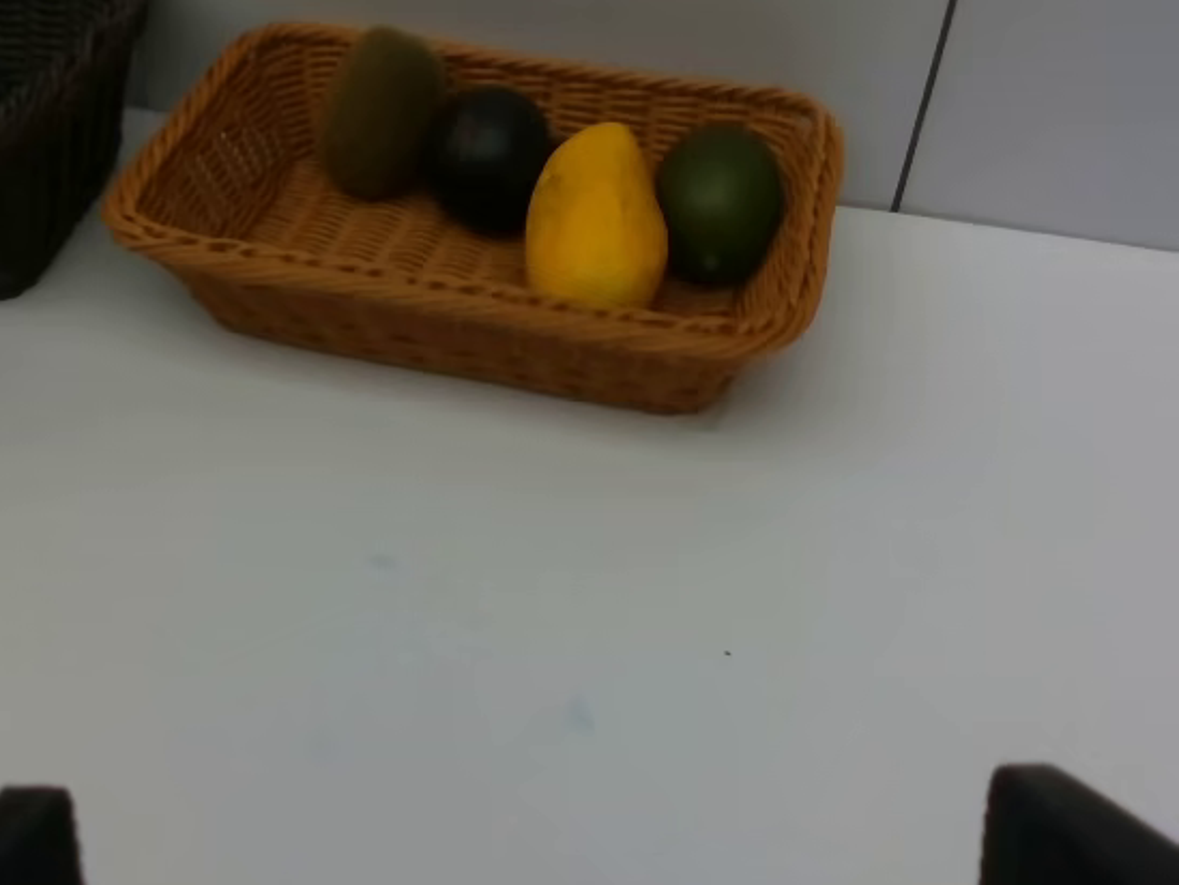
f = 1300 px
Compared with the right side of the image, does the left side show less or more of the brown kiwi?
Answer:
more
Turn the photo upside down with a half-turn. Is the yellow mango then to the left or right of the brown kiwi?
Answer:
left
